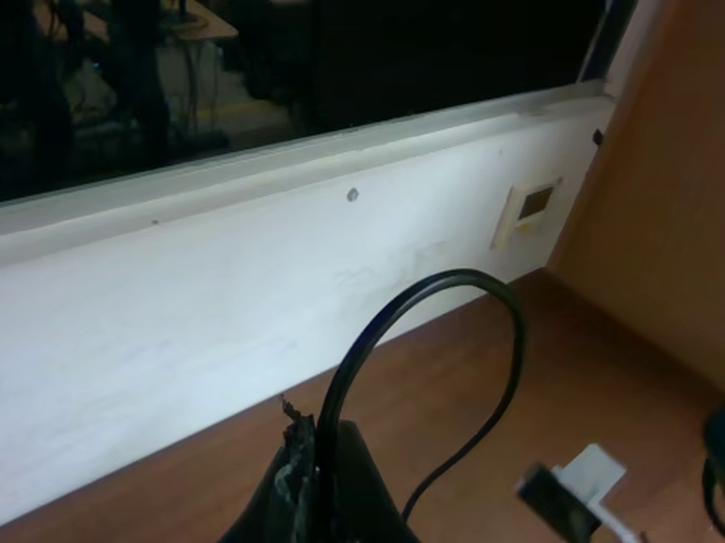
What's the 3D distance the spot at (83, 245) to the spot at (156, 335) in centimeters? 15.2 cm.
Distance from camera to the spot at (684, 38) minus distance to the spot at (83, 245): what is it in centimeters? 35.6 cm.
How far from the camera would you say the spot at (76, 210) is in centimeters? 42.8 cm.
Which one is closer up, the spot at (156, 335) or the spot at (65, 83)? The spot at (65, 83).
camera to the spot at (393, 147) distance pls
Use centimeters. 62.9 cm.
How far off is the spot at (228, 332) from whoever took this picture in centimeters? 61.5 cm.
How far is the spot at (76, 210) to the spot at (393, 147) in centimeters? 37.4 cm.
